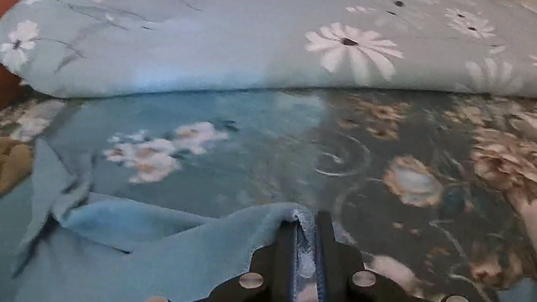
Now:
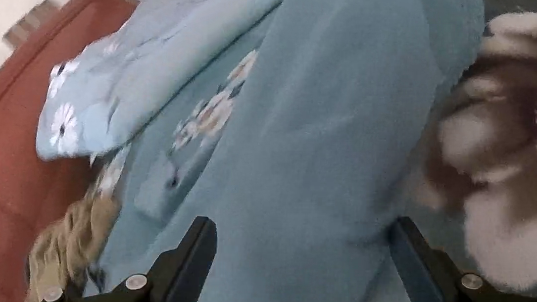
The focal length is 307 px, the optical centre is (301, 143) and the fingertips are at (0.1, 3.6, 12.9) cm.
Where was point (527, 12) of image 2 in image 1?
[405, 266]
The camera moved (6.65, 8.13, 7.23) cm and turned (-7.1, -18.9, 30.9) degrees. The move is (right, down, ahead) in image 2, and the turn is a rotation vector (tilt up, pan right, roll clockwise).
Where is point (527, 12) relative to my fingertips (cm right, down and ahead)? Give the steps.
Same point in image 1: (405, 266)
Lens distortion: too large to triangulate
Depth by eye ≈ 14.1 cm
Right of the camera ≈ 14.3 cm
Down from the camera ≈ -8.3 cm
From the fingertips = (right, down, depth) − fingertips = (14.3, -8.3, 14.1) − (0.1, 3.6, 12.9) = (14.2, -11.9, 1.2) cm
Would closing now pinch that exact spot? no
